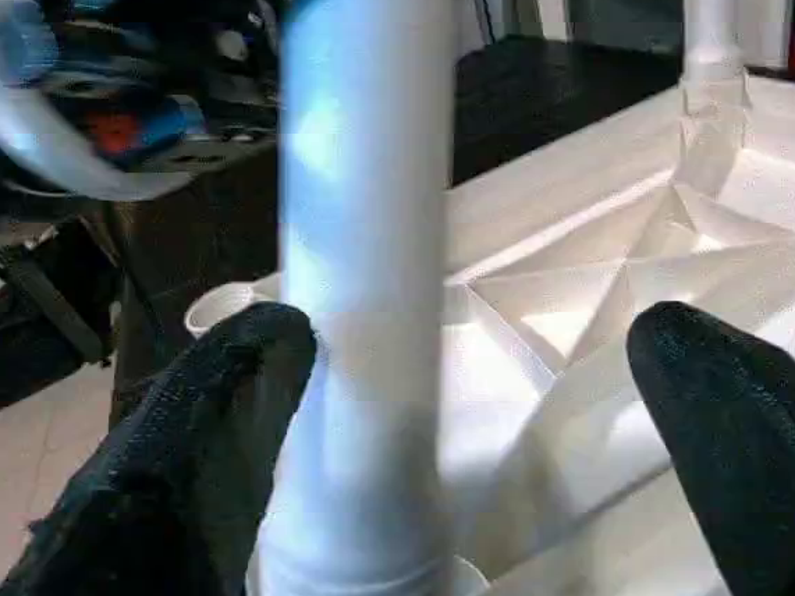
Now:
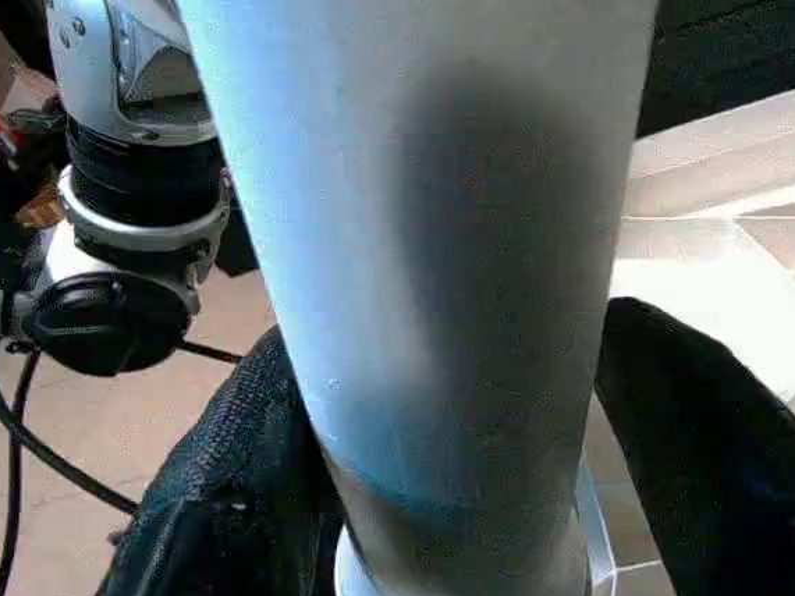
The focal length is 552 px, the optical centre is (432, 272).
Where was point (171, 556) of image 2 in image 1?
on the gripper
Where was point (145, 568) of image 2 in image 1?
on the gripper
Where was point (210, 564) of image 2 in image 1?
on the gripper
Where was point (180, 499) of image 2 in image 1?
on the gripper
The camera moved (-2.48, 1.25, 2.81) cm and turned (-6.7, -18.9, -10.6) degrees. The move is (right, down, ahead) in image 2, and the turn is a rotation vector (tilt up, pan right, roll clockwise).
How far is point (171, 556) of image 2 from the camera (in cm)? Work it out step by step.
In image 1: it moves with the camera, so can't triangulate
Estimated depth ≈ 5.5 cm
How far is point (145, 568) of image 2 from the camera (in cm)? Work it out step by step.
In image 1: it moves with the camera, so can't triangulate
Estimated depth ≈ 5.4 cm
